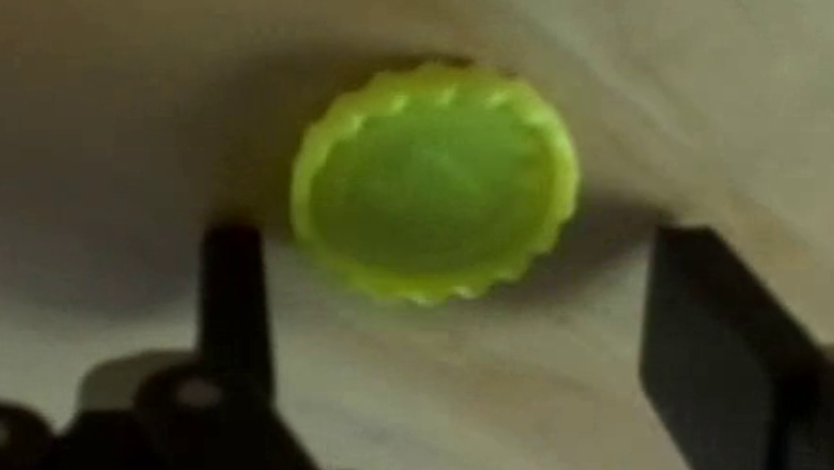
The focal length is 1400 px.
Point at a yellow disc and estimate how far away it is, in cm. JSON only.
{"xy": [434, 186], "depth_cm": 15.5}
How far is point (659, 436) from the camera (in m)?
0.19
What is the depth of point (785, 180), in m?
0.16
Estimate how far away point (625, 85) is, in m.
0.15
